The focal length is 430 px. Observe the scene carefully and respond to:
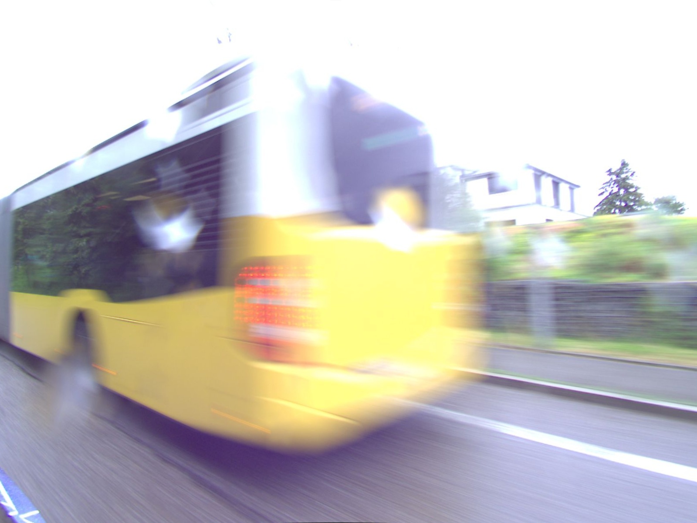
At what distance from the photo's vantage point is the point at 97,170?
14.5ft

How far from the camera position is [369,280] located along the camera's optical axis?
2093 millimetres

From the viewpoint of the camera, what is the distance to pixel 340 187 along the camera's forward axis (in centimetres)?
229

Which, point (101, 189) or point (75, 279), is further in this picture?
point (75, 279)

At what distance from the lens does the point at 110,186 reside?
4.46m

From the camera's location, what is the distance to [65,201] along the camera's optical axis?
16.7 ft

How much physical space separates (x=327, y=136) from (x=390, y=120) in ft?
1.07

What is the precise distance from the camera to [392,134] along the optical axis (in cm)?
201

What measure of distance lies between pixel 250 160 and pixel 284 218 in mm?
544

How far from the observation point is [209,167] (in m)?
2.96

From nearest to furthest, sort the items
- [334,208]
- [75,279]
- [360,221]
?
[360,221]
[334,208]
[75,279]

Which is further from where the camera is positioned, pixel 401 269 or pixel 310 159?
pixel 310 159

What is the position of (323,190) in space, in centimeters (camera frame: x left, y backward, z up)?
(12, -209, 33)

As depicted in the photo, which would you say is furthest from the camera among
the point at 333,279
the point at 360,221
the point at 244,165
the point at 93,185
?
the point at 93,185

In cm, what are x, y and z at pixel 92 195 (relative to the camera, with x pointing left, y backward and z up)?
(281, -470, 70)

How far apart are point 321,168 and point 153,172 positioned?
7.39 feet

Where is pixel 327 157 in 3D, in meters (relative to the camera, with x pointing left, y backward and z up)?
(0.11, -2.33, 0.54)

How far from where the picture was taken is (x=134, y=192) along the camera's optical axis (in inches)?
226

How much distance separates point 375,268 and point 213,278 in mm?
1746

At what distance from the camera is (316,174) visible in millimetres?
2356

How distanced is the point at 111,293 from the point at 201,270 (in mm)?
1583

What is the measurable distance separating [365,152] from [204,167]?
4.78 feet

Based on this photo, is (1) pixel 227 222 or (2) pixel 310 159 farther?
(1) pixel 227 222
